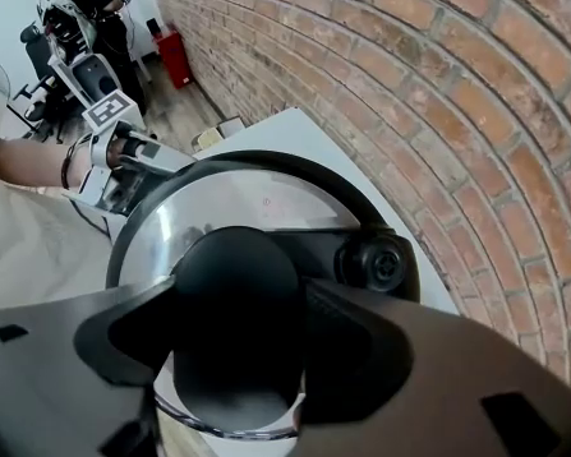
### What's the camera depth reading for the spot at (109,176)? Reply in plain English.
The spot at (109,176) is at a depth of 157 mm.

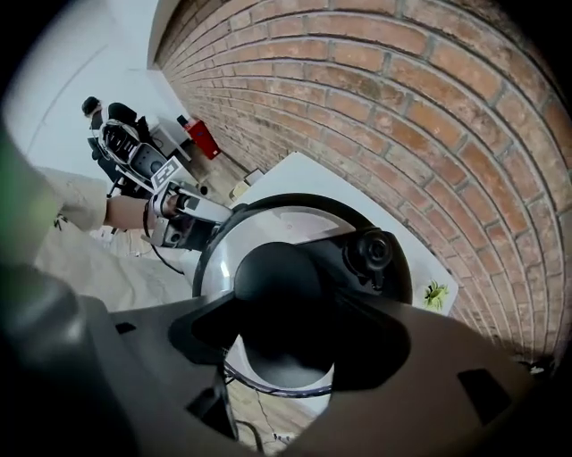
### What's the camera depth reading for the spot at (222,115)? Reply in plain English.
The spot at (222,115) is at a depth of 741 mm.

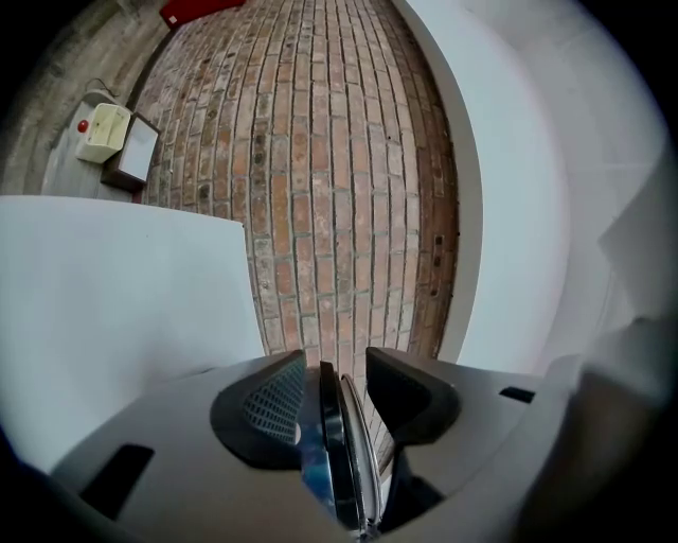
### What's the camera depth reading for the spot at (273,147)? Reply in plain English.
The spot at (273,147) is at a depth of 382 mm.

